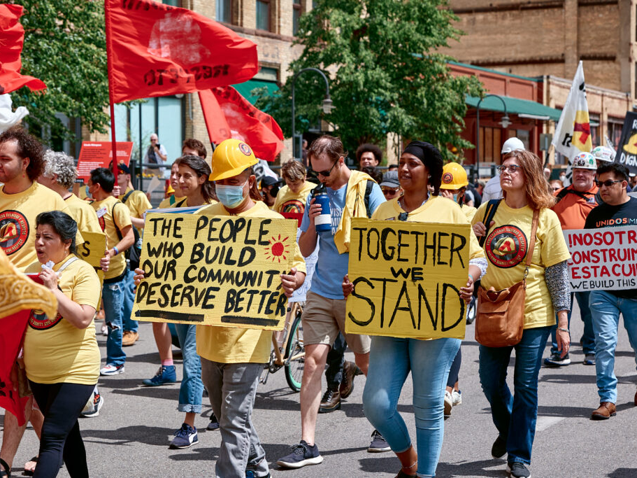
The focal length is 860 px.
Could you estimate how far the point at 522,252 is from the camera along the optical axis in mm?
5436

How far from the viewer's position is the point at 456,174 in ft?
26.2

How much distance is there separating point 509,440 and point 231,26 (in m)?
26.8

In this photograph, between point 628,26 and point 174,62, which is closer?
point 174,62

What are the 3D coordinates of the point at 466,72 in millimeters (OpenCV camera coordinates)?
(7814, -8815, 45442)

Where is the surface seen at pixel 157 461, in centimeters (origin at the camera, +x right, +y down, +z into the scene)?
(-110, 152, 586)

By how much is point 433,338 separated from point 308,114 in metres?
23.0

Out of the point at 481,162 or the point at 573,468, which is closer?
the point at 573,468

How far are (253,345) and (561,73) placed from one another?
60.1 metres

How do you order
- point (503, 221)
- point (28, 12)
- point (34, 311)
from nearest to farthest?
1. point (34, 311)
2. point (503, 221)
3. point (28, 12)

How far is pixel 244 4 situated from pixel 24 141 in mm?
26466

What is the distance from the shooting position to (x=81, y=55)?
1792 centimetres

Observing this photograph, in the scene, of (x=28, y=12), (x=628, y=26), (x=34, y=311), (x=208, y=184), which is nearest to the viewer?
(x=34, y=311)

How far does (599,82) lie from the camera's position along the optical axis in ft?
205

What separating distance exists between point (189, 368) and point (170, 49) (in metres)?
4.22

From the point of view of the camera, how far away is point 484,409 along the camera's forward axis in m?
7.34

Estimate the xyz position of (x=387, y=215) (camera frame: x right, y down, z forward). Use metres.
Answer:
(0.41, -0.14, 5.07)

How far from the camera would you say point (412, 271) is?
4799 millimetres

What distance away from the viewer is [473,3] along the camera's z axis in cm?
6252

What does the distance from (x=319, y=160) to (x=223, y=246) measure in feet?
4.09

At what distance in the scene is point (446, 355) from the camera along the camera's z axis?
478 cm

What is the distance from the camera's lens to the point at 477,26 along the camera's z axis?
206ft

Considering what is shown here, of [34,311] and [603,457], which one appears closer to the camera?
[34,311]
